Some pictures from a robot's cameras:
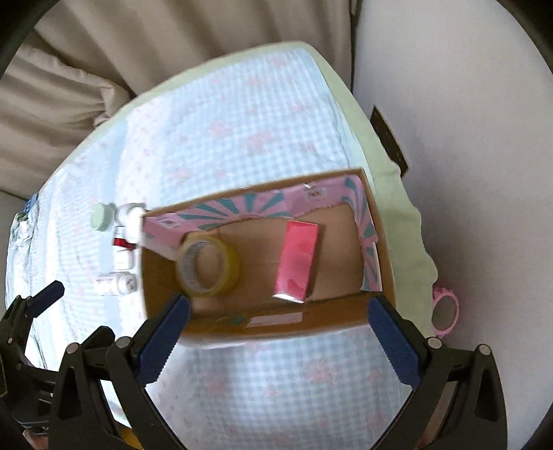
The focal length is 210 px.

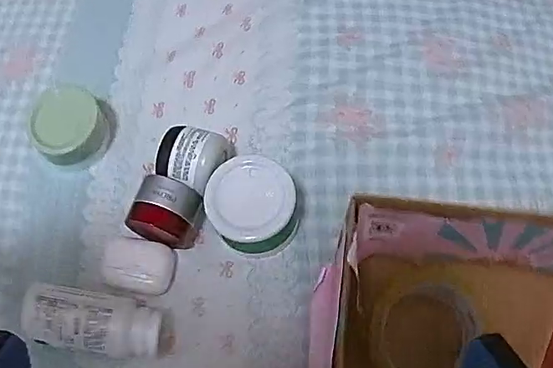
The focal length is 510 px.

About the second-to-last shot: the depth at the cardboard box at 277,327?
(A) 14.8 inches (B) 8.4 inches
(B) 8.4 inches
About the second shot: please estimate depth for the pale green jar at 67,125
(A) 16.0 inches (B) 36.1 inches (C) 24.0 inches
(A) 16.0 inches
